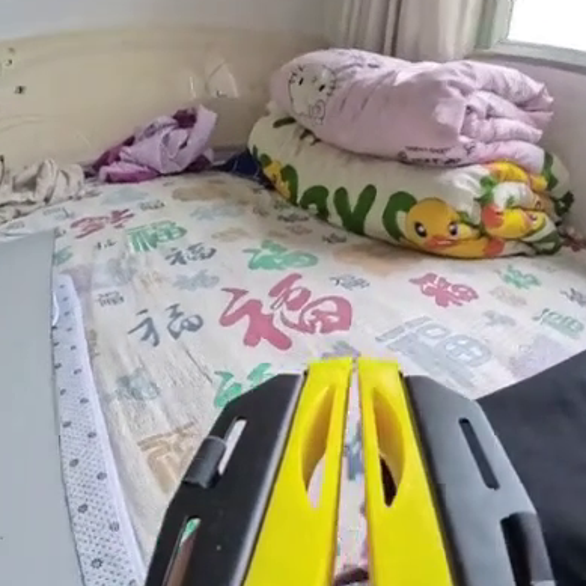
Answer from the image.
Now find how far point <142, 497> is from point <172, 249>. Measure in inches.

26.8 inches.

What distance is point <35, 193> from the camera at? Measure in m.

1.324 meters.

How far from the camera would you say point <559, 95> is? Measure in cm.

112.4 centimeters.

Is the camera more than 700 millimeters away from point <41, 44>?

Yes.

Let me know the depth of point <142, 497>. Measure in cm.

38.2 centimeters.

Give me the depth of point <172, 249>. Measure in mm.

978 millimeters.

